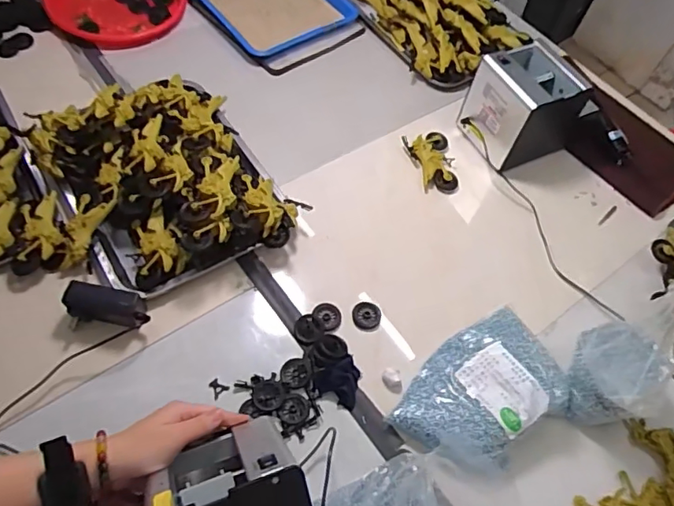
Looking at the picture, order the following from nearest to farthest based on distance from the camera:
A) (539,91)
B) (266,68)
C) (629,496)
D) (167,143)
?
(629,496), (167,143), (539,91), (266,68)

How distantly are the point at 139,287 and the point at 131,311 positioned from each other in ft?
0.14

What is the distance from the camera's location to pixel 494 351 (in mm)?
646

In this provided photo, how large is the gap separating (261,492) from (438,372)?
303mm

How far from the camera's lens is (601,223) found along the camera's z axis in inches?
32.76

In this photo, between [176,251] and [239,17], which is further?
[239,17]

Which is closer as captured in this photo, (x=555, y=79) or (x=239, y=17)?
(x=555, y=79)

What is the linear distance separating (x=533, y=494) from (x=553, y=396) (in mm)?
111

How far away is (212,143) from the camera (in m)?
0.73

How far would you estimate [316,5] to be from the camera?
100.3 centimetres

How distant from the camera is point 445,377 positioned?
640mm

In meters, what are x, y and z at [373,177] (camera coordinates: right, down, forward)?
(0.057, -0.117, 0.822)

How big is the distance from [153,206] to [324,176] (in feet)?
0.84

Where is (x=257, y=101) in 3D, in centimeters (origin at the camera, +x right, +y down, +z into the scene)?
(-13.6, -26.1, 91.2)

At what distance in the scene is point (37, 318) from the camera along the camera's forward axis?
638 millimetres

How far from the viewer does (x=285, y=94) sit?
0.92m

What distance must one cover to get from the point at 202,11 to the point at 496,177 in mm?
588

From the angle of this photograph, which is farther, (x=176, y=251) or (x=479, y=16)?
(x=479, y=16)

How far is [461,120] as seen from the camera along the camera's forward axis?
878 millimetres

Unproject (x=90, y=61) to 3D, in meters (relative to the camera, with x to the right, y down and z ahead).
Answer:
(-0.404, -0.314, 0.868)

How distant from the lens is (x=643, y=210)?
2.776ft

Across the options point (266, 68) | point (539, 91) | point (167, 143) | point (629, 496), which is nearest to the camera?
point (629, 496)

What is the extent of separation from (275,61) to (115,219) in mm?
401
